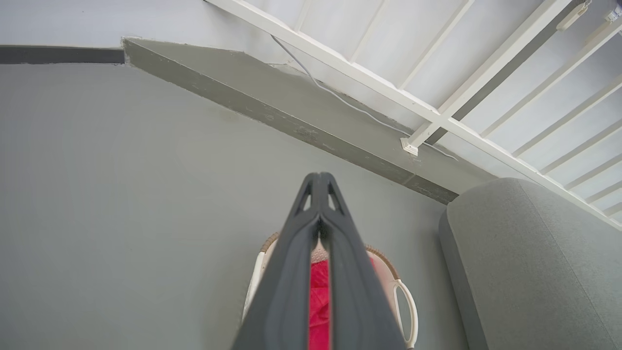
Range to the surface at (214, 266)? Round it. 18 inches
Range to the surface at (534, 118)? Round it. 34 inches
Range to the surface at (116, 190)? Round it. 18 inches
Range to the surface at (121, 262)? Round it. 16 inches
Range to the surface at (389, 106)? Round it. 42 inches
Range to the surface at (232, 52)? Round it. 33 inches
